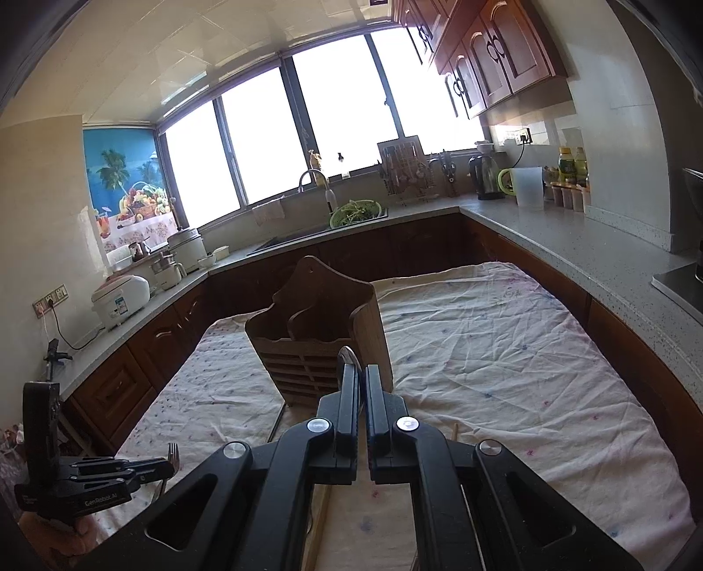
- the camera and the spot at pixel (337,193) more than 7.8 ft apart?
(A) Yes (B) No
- B
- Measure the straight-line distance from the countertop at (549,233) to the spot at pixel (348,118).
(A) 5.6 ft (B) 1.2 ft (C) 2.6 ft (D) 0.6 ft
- A
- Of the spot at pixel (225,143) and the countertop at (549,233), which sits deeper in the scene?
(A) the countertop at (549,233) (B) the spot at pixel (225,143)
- B
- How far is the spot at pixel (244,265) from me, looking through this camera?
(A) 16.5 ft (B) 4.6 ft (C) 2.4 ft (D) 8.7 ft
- B
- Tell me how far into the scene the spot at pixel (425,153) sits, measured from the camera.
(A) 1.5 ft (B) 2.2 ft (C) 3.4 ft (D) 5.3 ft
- D
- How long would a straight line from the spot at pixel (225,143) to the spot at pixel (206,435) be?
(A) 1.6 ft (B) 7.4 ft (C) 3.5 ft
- B
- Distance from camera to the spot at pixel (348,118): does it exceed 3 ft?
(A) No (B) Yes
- B
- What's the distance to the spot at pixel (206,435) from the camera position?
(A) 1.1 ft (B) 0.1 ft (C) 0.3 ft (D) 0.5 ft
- A
